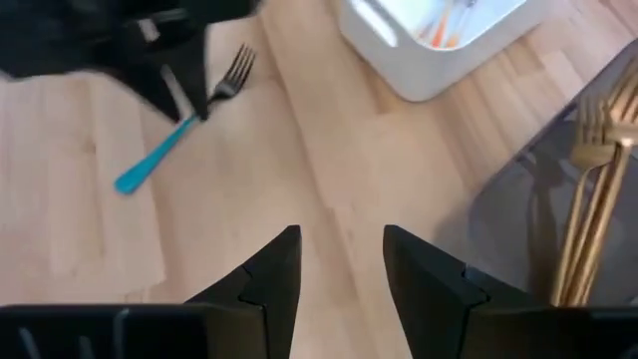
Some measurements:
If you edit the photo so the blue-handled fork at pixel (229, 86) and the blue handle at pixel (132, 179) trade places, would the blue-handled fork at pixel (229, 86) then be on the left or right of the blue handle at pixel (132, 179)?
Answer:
left
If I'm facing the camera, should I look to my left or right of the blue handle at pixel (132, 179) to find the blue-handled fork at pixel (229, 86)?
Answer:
left
